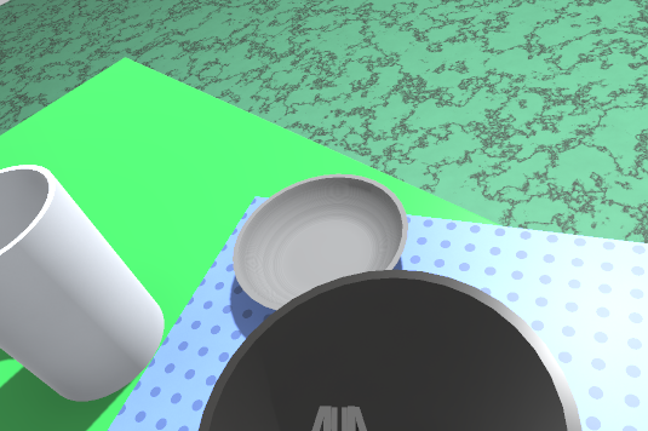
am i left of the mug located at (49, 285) no
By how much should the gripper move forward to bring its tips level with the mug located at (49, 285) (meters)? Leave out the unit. 0.115
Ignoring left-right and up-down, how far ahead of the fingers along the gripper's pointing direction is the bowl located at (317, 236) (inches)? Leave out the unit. 8.0
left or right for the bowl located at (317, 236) left
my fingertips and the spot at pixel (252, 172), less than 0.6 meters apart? yes
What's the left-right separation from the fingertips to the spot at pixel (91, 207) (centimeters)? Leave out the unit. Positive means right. -18.4
